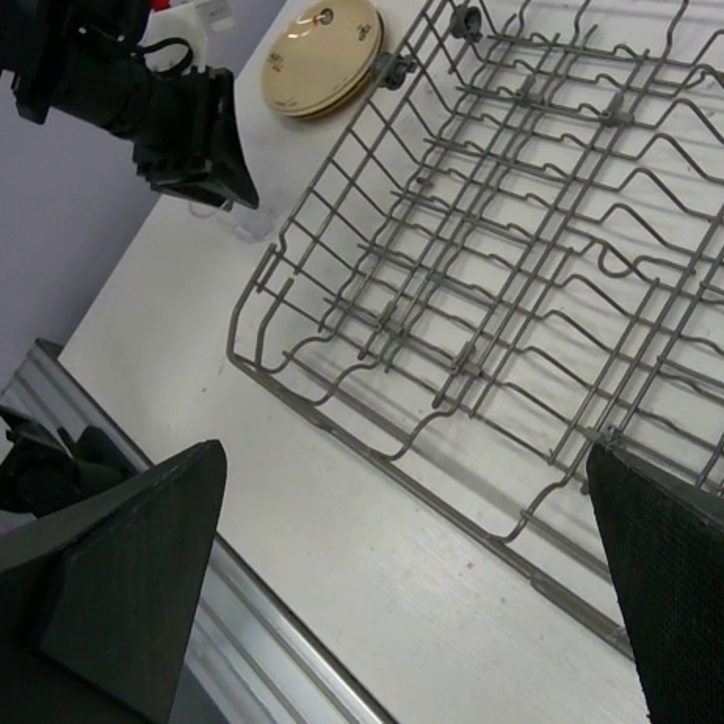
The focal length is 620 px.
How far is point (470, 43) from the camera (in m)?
0.562
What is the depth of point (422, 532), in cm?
45.7
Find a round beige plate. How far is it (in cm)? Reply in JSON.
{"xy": [320, 58], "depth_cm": 67.5}
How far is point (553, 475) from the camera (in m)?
0.423
